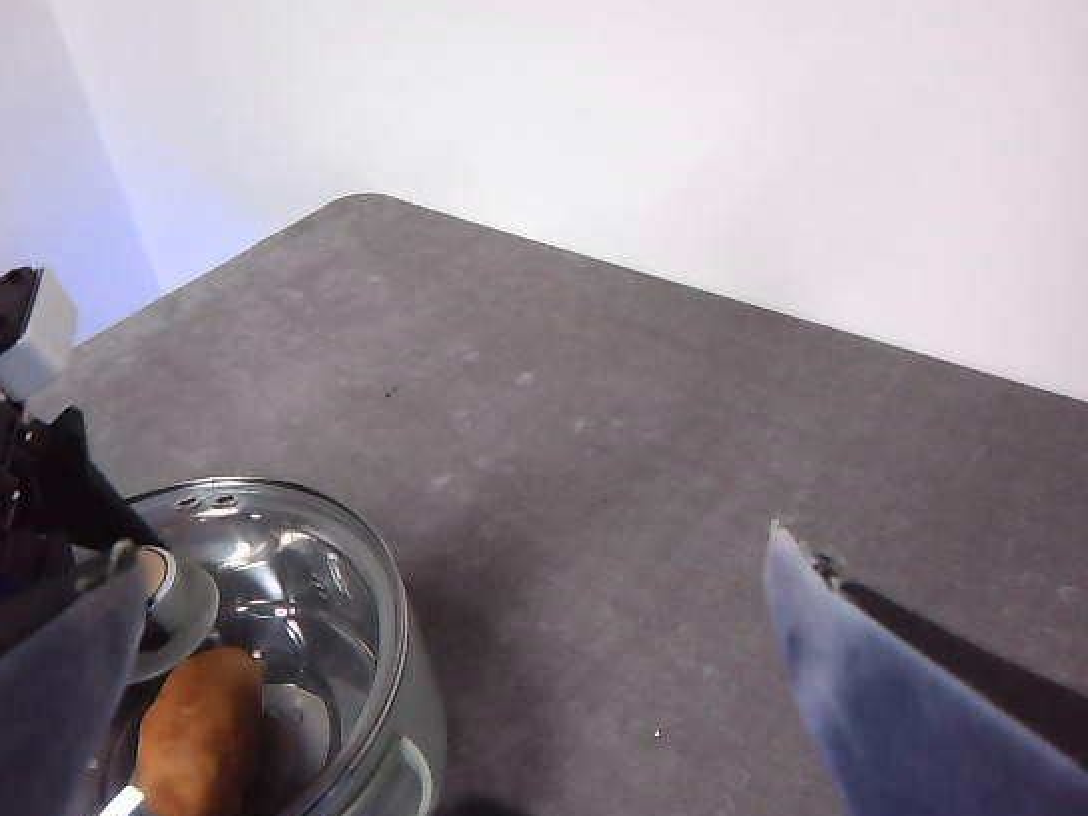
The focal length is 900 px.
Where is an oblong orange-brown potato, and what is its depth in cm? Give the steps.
Pixel: (197, 738)
Endpoints: (141, 731), (260, 745)
Span in pixels = √((260 − 141)² + (745 − 731)²) = 120 px
Actual span ≈ 6.0 cm
Depth = focal length × actual span ÷ span in pixels = 900 × 6.0 ÷ 120 = 45.0 cm
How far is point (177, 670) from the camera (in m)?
0.475
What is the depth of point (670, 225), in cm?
86.4
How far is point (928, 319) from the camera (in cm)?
74.2
